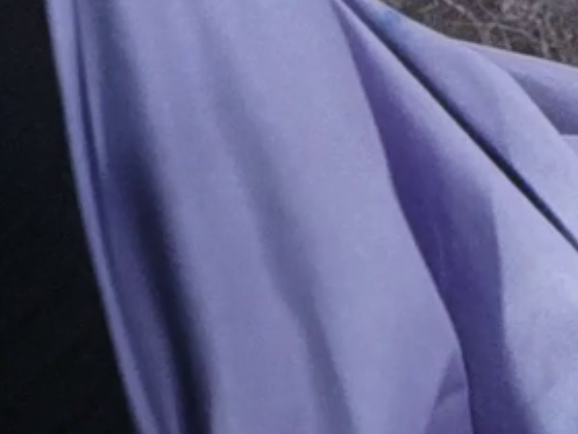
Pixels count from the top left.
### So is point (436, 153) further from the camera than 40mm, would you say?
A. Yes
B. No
A. Yes

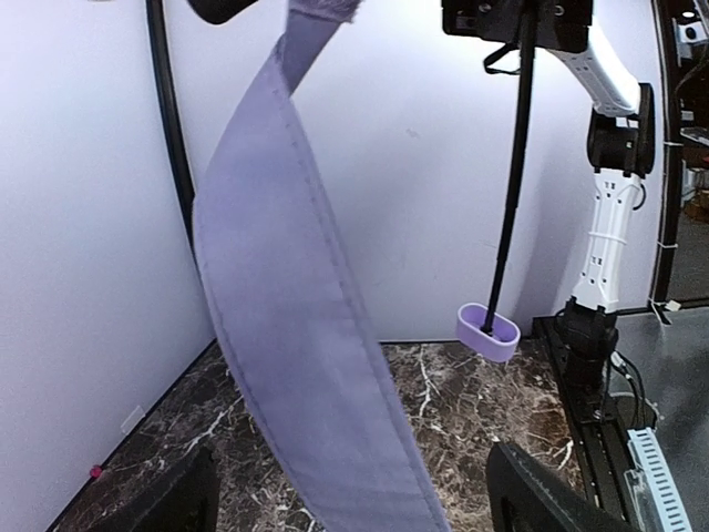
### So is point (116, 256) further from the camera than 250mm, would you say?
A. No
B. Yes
B. Yes

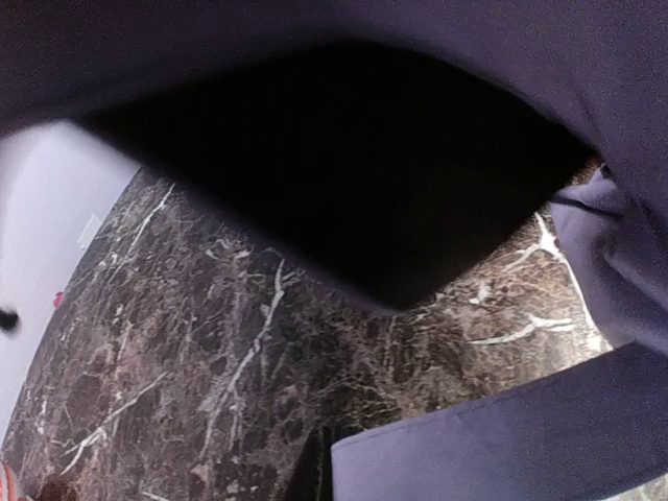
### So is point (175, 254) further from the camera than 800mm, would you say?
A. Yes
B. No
B. No

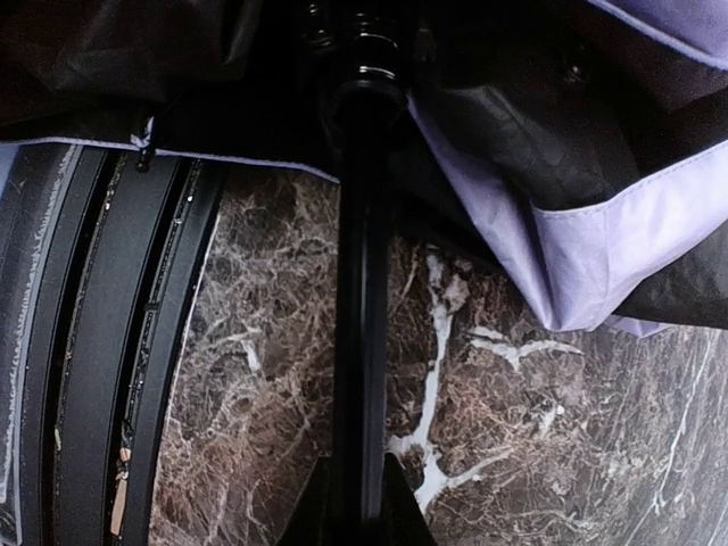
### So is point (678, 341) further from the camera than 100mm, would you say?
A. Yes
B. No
A. Yes

